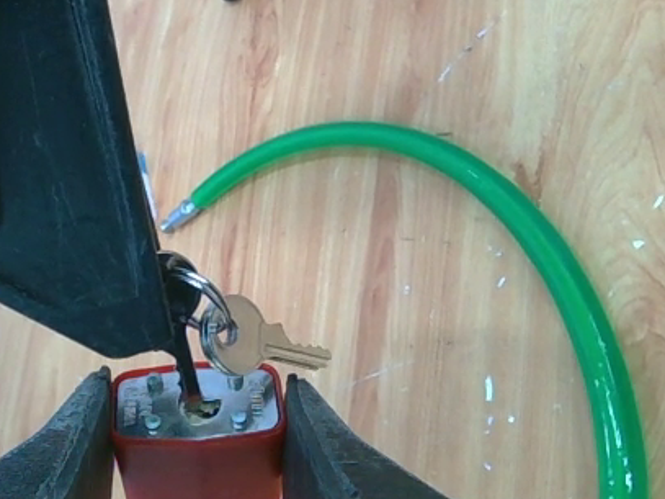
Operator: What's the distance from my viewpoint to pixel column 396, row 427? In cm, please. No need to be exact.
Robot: Roughly 28 cm.
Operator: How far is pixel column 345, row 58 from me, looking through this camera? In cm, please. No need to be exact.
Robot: Roughly 35 cm.
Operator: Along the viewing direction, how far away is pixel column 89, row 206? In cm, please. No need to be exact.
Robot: Roughly 10 cm.
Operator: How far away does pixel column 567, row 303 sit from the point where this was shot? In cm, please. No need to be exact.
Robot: Roughly 24 cm.
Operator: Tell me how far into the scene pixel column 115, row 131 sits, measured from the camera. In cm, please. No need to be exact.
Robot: Roughly 10 cm.
